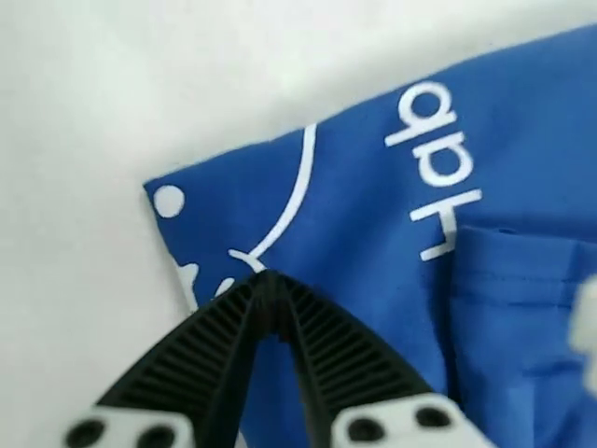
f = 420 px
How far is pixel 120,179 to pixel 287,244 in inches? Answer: 2.6 inches.
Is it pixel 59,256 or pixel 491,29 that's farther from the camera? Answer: Pixel 59,256.
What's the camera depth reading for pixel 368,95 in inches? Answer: 5.6 inches.
